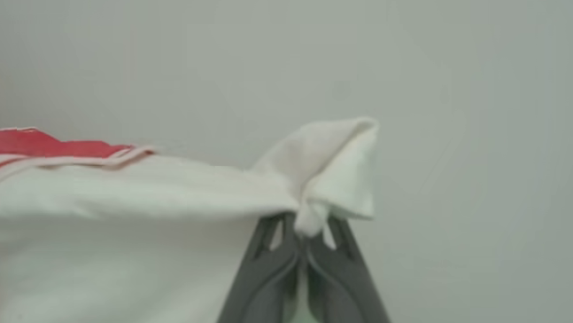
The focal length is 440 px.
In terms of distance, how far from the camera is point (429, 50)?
0.986ft

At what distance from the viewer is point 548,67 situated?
0.290 metres

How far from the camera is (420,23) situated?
0.297m

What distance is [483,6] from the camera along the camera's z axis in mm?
289

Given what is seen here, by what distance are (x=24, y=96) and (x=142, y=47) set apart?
10.3 cm

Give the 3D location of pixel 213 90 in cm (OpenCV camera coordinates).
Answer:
(-5.4, -5.4, 32.6)

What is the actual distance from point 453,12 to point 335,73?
3.55 inches

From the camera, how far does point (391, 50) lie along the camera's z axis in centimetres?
30.4

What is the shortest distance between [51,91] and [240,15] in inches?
6.47

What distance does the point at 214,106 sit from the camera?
32.9cm

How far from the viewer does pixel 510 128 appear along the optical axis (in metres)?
0.304

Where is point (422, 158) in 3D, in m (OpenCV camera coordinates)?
(0.103, -0.002, 0.323)

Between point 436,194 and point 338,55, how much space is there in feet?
0.420

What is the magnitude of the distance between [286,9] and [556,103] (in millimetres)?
200

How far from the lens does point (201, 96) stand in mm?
328

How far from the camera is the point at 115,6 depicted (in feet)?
1.061

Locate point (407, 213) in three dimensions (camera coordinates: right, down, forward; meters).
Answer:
(0.095, 0.040, 0.333)
